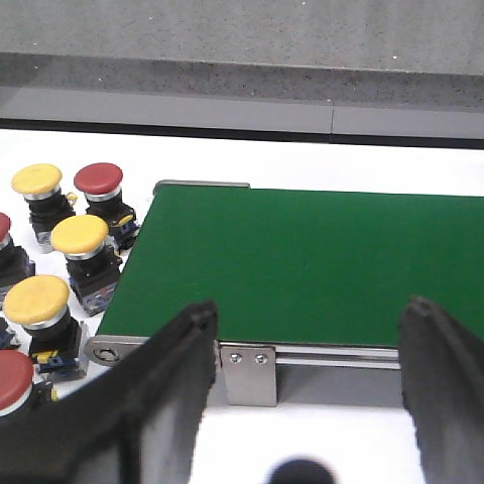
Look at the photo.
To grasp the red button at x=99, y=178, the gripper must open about 3.7 centimetres.
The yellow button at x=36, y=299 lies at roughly 31.2 centimetres from the camera.
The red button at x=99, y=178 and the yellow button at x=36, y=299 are 12.4 centimetres apart.
